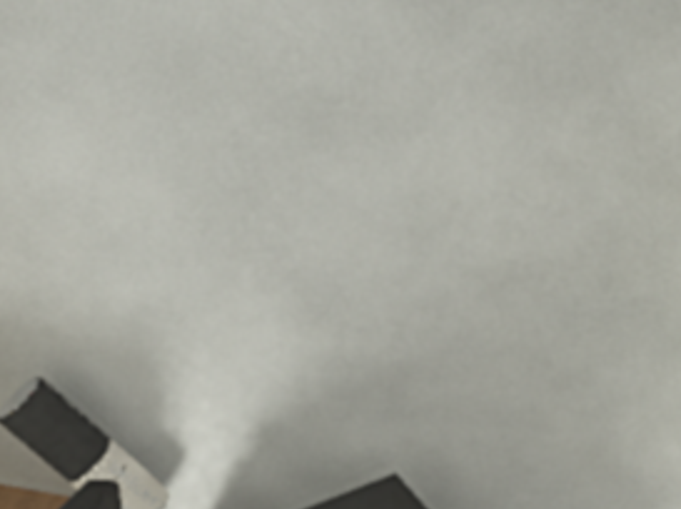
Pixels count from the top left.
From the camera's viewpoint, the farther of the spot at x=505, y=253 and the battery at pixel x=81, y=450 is the battery at pixel x=81, y=450.
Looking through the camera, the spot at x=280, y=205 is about 18.6 cm away.
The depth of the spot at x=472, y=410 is 21.2 cm.
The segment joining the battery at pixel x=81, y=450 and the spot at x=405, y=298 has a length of 9.7 cm.
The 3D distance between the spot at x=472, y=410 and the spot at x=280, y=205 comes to 7.5 cm.
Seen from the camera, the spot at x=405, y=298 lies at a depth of 19.5 cm.
